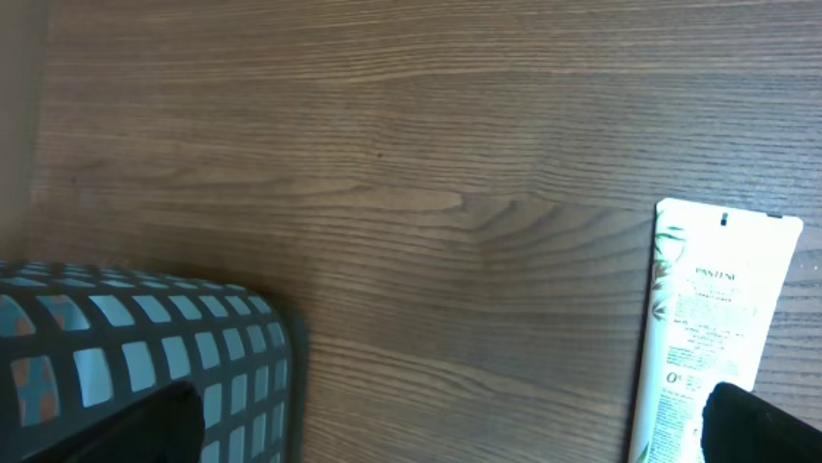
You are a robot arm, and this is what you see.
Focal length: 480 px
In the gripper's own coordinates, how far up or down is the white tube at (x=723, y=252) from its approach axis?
down 5.6 centimetres
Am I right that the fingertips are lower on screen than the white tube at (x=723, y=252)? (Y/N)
Y
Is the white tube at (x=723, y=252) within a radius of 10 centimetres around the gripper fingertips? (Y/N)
N
